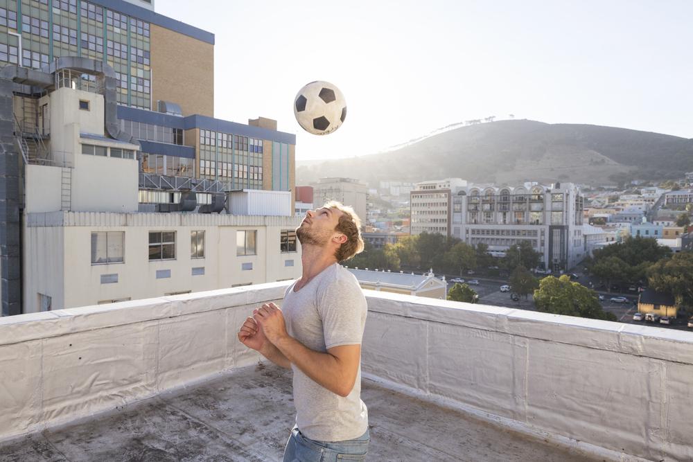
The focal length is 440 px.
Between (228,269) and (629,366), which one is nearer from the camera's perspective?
(629,366)

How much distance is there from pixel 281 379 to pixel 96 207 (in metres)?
25.7

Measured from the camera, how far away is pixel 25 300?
24703mm

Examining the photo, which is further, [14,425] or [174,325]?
[174,325]

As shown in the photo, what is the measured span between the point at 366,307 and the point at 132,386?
142 inches

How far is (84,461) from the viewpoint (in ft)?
11.3

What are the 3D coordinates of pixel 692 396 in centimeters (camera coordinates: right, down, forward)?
(256, 123, 328)

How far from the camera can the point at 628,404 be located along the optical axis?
11.8ft

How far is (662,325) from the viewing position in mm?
51375

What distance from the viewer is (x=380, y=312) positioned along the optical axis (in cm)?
533

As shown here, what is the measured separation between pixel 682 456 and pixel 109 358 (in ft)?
16.4

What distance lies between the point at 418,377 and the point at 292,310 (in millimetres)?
3211

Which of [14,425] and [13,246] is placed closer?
[14,425]

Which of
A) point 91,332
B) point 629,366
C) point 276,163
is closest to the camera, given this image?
point 629,366

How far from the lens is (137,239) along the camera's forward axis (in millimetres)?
21938

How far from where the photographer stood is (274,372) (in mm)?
5586

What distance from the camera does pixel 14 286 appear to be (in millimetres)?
24656

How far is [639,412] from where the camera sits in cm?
353

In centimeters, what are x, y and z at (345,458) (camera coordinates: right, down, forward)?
(0, 107, 208)

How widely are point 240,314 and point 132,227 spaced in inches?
732

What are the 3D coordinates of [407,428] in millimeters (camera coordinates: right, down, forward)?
(583, 1877, 4215)

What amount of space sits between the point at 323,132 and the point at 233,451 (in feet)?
17.1

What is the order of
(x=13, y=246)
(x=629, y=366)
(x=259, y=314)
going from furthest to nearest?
(x=13, y=246) > (x=629, y=366) > (x=259, y=314)
